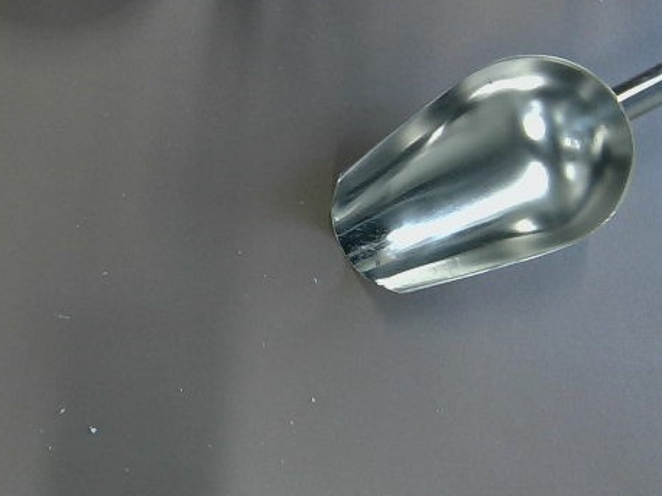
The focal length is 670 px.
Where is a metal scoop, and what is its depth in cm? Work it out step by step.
Position in the image: (513, 165)
Opposite edges: (493, 65), (554, 248)
Span in the image = sqrt((554 - 493)^2 + (248 - 65)^2) = 193 px
Real span ≈ 9.9 cm
Distance from the camera = focal length * real span / span in the image = 670 * 9.9 / 193 = 34.4 cm
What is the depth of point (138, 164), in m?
0.373
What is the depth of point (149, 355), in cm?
36.0
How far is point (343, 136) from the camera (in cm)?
37.1
